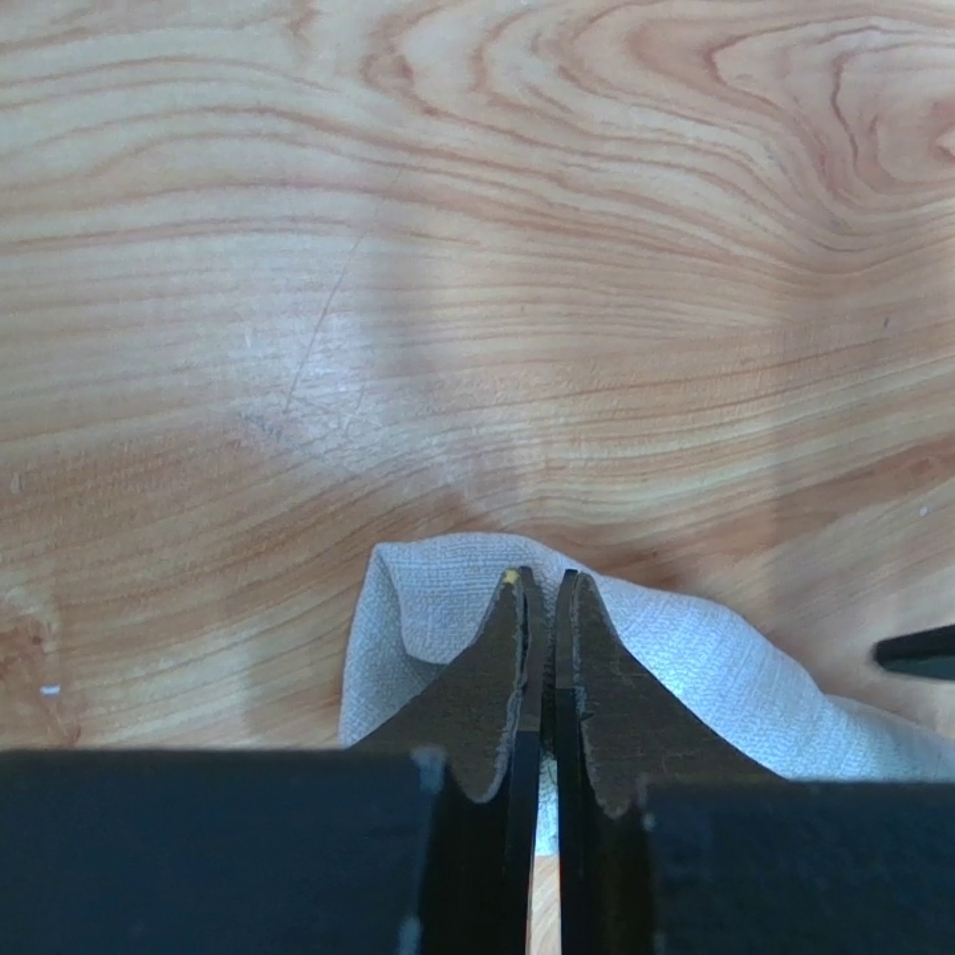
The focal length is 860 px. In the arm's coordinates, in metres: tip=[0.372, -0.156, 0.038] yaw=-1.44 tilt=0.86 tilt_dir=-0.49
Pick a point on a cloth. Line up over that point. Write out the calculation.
Cloth: at (812, 734)
Where the gripper would land: (480, 558)
Offset right in the picture ~ 0.071 m
Offset up in the picture ~ -0.047 m
Picture right, in the arm's axes = (cos(yaw), sin(yaw)) = (cos(-1.44), sin(-1.44)) = (0.130, -0.991)
Picture up, in the arm's axes = (-sin(yaw), cos(yaw)) = (0.991, 0.130)
Move = offset right * picture right + offset up * picture up = 0.071 * (0.130, -0.991) + (-0.047) * (0.991, 0.130) = (-0.037, -0.076) m
Goal = tip + move = (0.372, -0.156) + (-0.037, -0.076) = (0.335, -0.232) m
Distance to move = sqrt((-0.037)**2 + (-0.076)**2) = 0.085 m
Lined up before moving (within 0.02 m)? 0.085 >= 0.02, so no
